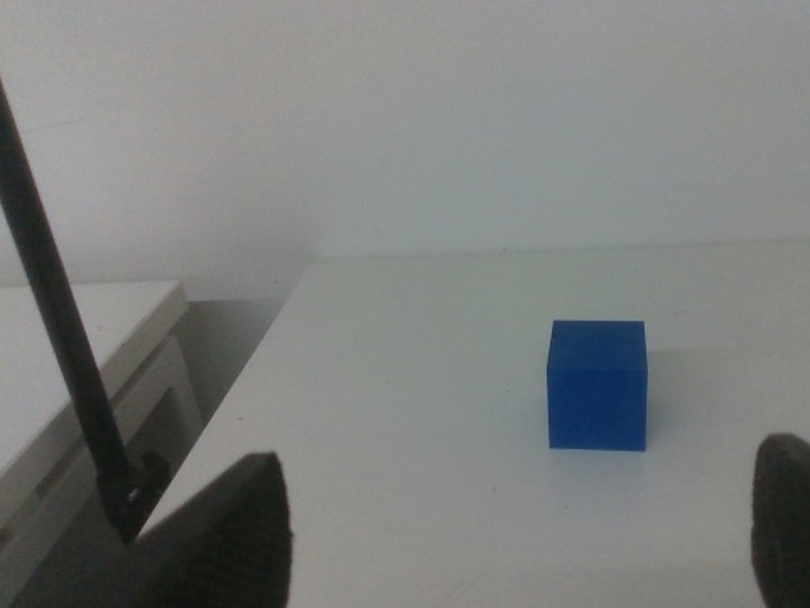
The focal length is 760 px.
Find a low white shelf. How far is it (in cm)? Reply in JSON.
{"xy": [7, 363], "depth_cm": 52.8}
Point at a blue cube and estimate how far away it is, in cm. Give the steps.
Location: (599, 387)
Edges: (597, 321), (597, 450)
Apparent span = 450 - 321 = 129 px
Real span ≈ 7.0 cm
Depth = focal length * real span / apparent span = 760 * 7.0 / 129 = 41.2 cm
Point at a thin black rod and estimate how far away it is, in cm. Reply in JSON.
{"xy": [48, 289], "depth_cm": 41.2}
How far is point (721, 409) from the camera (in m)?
0.435
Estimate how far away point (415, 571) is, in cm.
34.4
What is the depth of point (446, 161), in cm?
62.1
